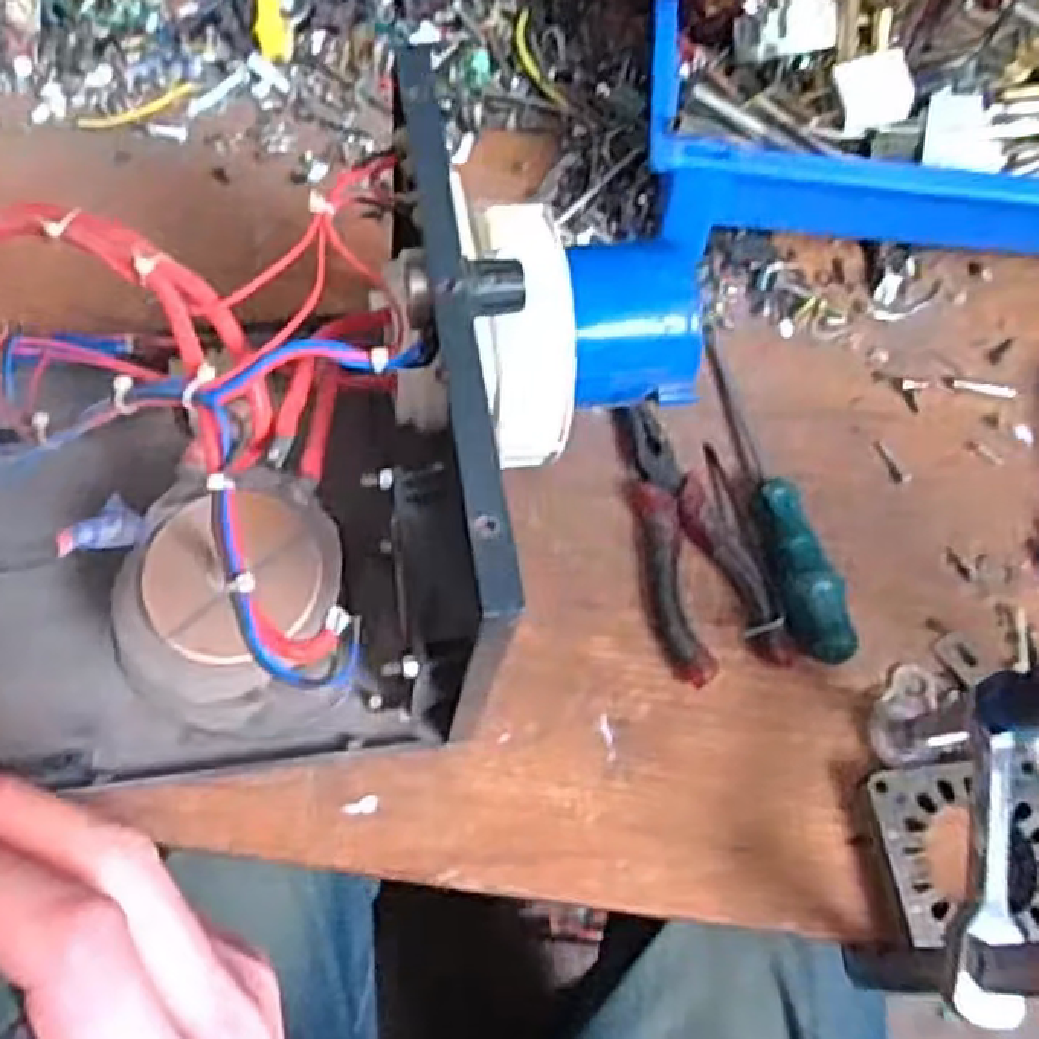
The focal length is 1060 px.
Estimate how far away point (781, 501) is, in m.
0.488
